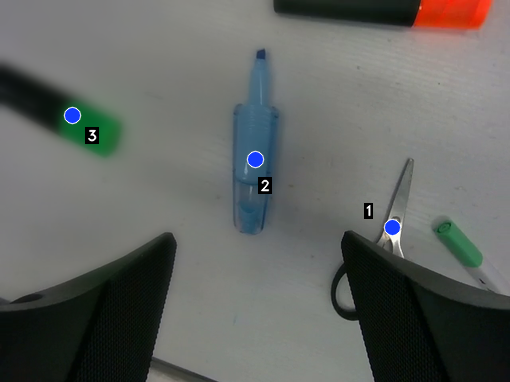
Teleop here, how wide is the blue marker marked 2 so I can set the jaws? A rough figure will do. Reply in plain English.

Roughly 3 cm.

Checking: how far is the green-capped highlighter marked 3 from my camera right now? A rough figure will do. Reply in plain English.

The camera is 20 cm from the green-capped highlighter marked 3.

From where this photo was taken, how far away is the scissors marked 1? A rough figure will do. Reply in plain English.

About 20 cm.

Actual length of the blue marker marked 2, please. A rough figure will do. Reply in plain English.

close to 11 cm

